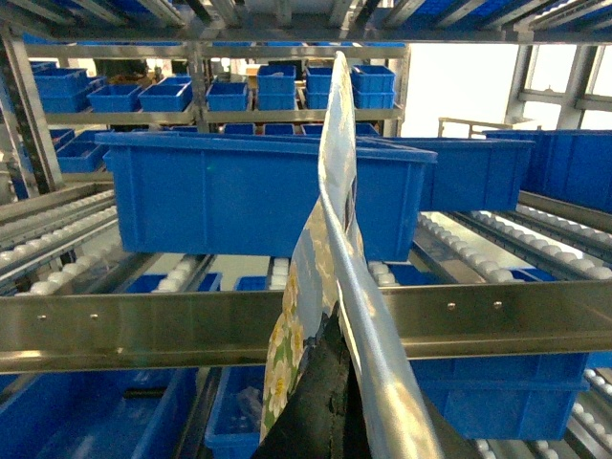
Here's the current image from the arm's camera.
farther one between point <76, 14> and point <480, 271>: Point <76, 14>
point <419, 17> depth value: 1070 millimetres
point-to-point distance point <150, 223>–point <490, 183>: 710 millimetres
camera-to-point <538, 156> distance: 1019 millimetres
